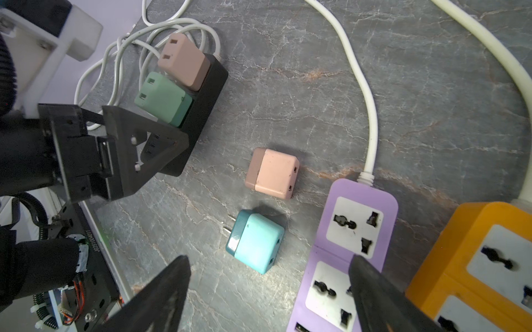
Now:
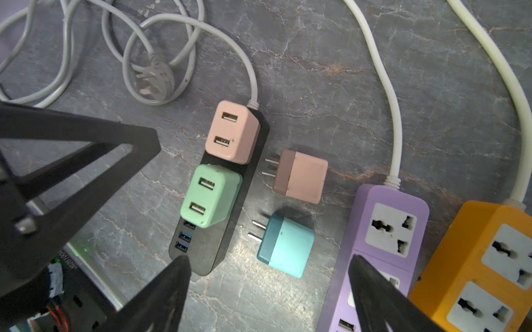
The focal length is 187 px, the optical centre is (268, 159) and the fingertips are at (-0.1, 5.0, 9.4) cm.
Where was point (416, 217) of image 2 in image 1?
[383, 213]
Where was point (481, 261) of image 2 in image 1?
[466, 270]
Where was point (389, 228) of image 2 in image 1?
[354, 225]
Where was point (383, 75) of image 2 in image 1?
[358, 73]
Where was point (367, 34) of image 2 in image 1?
[342, 38]
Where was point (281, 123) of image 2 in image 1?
[263, 126]
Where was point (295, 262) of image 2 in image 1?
[259, 256]
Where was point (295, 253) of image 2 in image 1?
[260, 247]
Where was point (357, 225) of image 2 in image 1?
[320, 221]
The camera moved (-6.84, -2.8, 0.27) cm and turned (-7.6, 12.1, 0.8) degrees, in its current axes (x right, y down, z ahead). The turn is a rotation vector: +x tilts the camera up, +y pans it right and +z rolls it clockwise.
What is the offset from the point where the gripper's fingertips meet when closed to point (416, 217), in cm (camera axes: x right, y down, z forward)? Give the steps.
In image 1: (383, 213)
Lens distortion: small
Corrected for the turn = (383, 213) rotated by (7.6, -12.1, -0.8) degrees = (332, 182)
Shift in x = 332 - 416 = -84 px
Pixels from centre = 332 - 268 = 64 px
Depth = (focal length * move right - pixels from centre * move ahead) / shift = (187 * (-6.84) - 64 * 0.27) / (-84) = (-1279.08 - 17.28) / (-84) = -1296.36 / (-84) = 15.4 cm
Right of the camera ~ 12.2 cm
Down from the camera ~ 4.5 cm
From the fingertips = (right, down, depth) - fingertips = (12.2, 4.5, 15.4) - (-0.1, 5.0, 9.4) = (12.3, -0.5, 6.0) cm
Between the fingers? no
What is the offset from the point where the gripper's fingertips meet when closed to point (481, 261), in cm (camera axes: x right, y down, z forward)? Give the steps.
In image 1: (466, 270)
Lens distortion: small
Corrected for the turn = (466, 270) rotated by (7.6, -12.1, -0.8) degrees = (390, 222)
Shift in x = 390 - 481 = -91 px
Pixels from centre = 390 - 268 = 122 px
Depth = (focal length * move right - pixels from centre * move ahead) / shift = (187 * (-6.84) - 122 * 0.27) / (-91) = (-1279.08 - 32.94) / (-91) = -1312.02 / (-91) = 14.4 cm
Right of the camera ~ 16.4 cm
Down from the camera ~ 7.4 cm
From the fingertips = (right, down, depth) - fingertips = (16.4, 7.4, 14.4) - (-0.1, 5.0, 9.4) = (16.5, 2.4, 5.0) cm
Between the fingers? no
